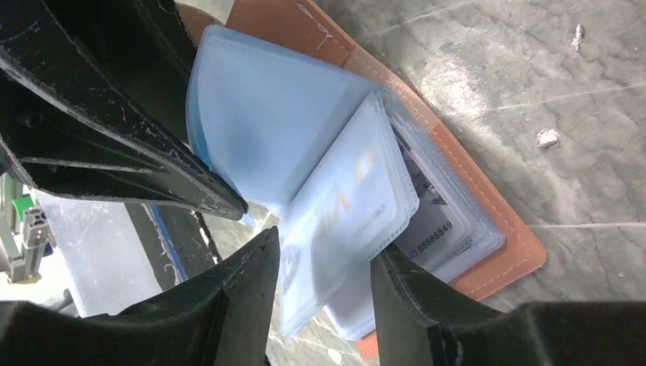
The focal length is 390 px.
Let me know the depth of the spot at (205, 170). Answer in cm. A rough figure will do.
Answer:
15 centimetres
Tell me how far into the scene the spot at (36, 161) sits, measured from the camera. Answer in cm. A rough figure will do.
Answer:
14 centimetres
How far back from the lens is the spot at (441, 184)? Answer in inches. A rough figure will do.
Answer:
5 inches
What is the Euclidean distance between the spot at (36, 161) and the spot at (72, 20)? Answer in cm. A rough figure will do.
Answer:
5 centimetres
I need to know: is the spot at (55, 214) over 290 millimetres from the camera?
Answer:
yes
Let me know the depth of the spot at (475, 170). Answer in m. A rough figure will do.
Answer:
0.13 metres
